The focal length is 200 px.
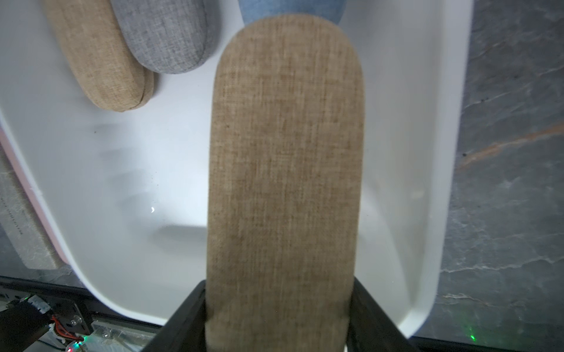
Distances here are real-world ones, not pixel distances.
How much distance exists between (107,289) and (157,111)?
14.3cm

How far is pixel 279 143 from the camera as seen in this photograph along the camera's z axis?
0.214 feet

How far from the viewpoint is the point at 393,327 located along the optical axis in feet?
0.208

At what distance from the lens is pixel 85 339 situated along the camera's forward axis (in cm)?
32.8

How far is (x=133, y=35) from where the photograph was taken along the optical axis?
4.96 inches

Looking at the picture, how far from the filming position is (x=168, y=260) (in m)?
0.189

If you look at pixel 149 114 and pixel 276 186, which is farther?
pixel 149 114

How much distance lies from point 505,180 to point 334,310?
14.9 cm

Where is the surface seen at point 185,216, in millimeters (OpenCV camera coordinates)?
(-93, 40, 203)

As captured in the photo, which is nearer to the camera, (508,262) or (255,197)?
(255,197)

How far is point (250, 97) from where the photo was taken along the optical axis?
0.211 feet

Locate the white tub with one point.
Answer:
(422,146)

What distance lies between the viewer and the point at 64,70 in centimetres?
14.7

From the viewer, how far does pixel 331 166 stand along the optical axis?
2.62 inches

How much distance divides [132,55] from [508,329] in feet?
1.133

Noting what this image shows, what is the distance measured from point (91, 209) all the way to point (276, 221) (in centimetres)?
17.8

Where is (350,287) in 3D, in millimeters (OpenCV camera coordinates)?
(27, 38, 72)

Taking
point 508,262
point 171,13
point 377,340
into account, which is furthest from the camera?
point 508,262
